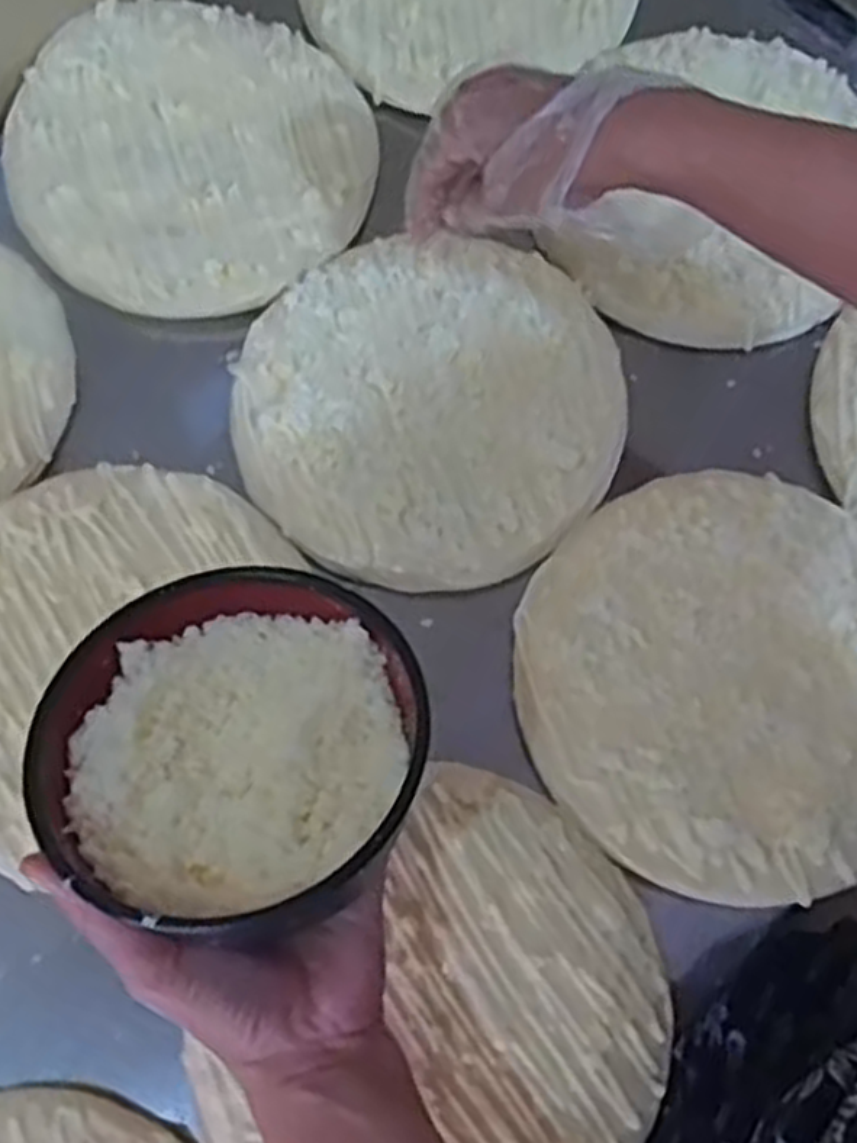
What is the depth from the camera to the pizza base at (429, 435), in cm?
55.2
